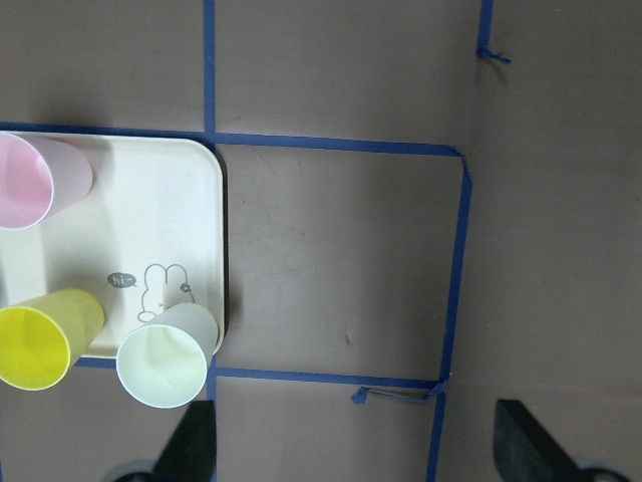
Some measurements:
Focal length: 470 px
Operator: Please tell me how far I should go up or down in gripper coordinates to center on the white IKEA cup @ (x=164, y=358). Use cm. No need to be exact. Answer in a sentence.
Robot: Move the gripper 9 centimeters down.
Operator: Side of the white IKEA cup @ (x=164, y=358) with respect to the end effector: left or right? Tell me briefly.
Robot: Easy: left.
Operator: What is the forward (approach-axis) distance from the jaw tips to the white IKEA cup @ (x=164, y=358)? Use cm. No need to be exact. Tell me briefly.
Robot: About 28 centimeters.
